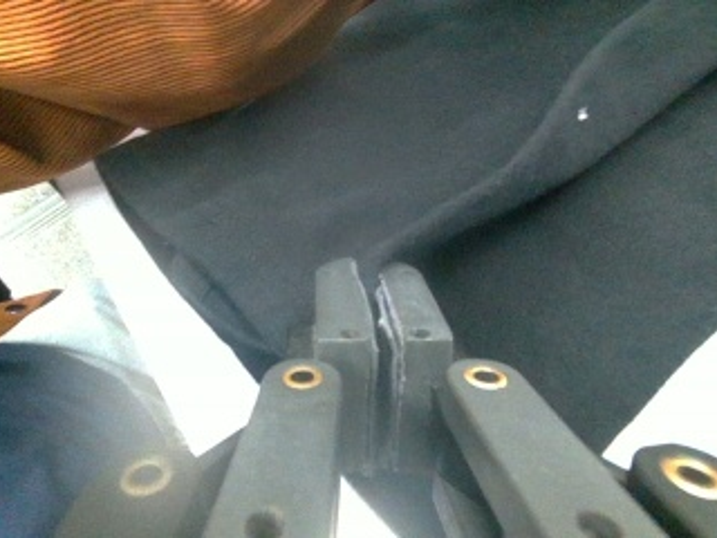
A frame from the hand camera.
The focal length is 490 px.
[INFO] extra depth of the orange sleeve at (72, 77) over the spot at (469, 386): 2.6 in
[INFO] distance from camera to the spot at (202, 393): 6.2 in
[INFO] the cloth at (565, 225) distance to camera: 6.9 in
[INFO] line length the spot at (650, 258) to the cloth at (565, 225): 1.1 in
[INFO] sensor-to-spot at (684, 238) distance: 6.6 in
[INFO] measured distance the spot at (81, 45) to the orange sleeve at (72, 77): 0.4 in
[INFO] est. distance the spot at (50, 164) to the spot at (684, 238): 8.8 in
